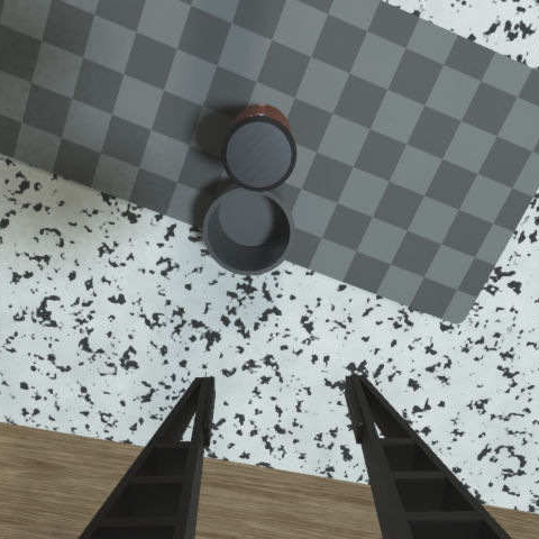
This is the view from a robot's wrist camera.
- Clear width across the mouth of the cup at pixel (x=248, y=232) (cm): 7.0
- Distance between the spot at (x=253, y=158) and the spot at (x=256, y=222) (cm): 15.2
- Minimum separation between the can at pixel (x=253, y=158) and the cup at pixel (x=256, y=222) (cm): 1.0
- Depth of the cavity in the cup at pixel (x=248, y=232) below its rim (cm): 6.0
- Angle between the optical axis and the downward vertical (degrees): 20
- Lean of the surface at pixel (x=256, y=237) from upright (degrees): 90
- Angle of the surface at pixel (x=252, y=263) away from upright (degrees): 3
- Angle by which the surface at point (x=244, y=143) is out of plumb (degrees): 90
